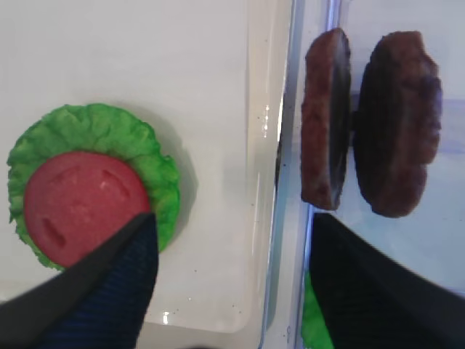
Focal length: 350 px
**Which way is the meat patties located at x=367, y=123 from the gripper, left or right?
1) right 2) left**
1

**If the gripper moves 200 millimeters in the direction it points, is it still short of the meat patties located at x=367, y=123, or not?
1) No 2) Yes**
1

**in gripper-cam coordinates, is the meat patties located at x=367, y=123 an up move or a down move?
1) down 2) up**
2

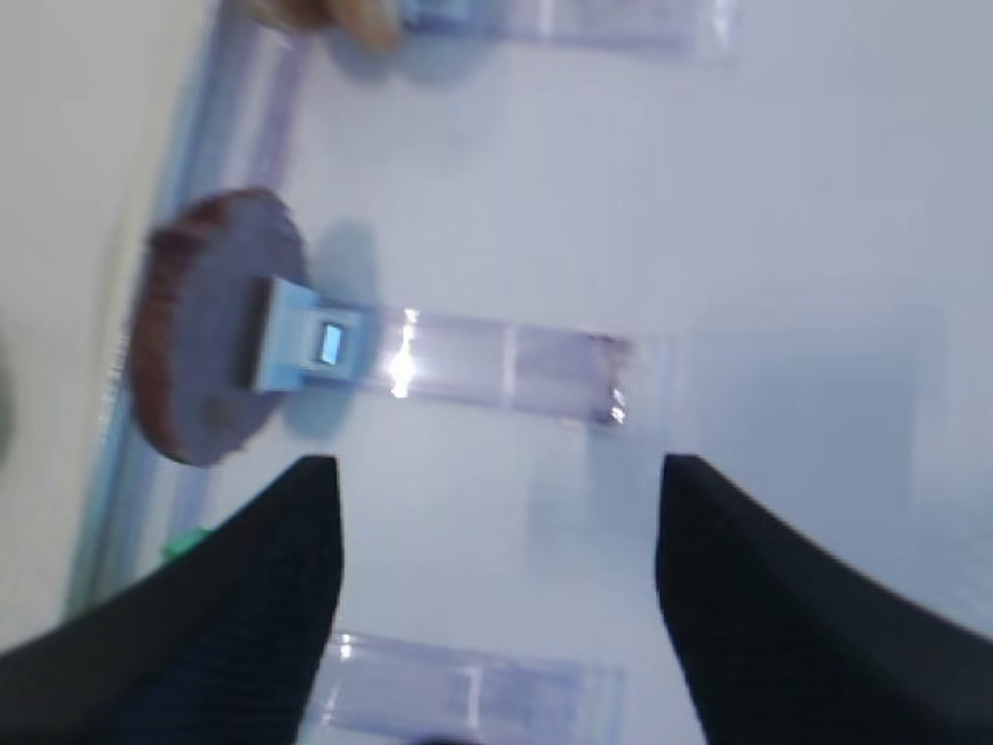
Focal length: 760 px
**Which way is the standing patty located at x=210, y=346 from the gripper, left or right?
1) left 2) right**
1

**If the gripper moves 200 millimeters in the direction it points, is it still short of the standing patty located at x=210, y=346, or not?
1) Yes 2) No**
2

